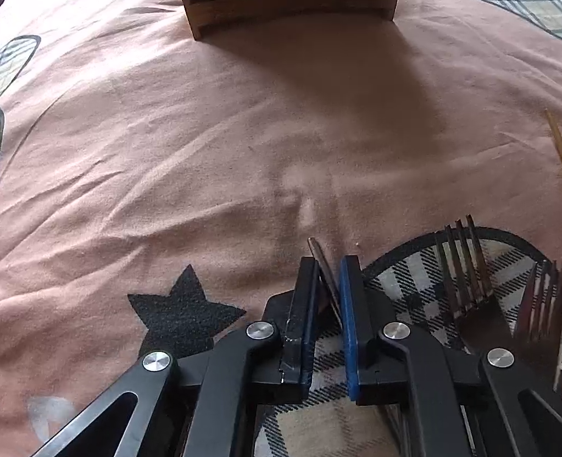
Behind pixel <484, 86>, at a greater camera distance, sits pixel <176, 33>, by 36 millimetres.
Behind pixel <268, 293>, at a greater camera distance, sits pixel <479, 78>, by 35 millimetres.
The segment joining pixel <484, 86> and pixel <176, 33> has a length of 204 millimetres.
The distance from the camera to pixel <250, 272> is 132 millimetres.
